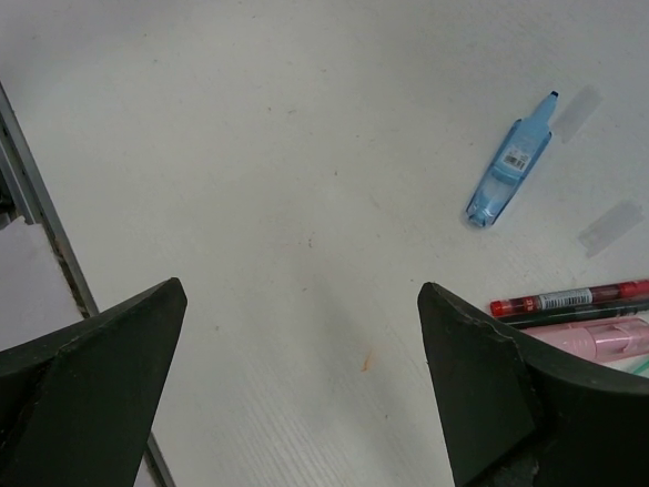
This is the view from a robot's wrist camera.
**Question:** How much distance separates the camera from pixel (241, 411)?
**Answer:** Depth: 27.7 centimetres.

**Question:** From this vantage point, how far off is pixel (412, 344)?
**Answer:** It's roughly 27.6 centimetres from the lens.

**Question:** What's the depth of pixel (38, 66) in this frame?
**Answer:** The camera is 40.3 centimetres from pixel (38, 66).

**Question:** Is it the case that pixel (392, 182) lies farther from the camera than pixel (260, 468)? True or false?
**Answer:** true

**Question:** Give me the depth of pixel (275, 120).
**Answer:** Roughly 34.5 centimetres.

